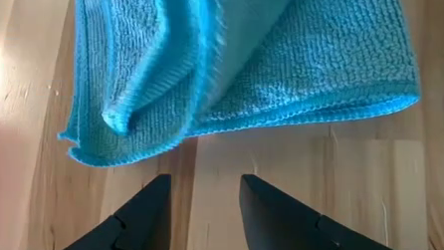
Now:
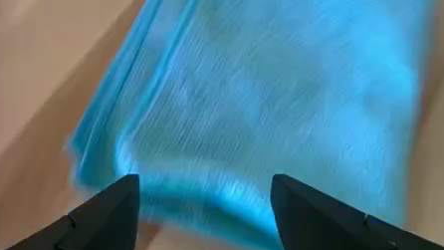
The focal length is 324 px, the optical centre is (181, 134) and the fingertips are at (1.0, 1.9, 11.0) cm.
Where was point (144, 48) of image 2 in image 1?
[89, 18]
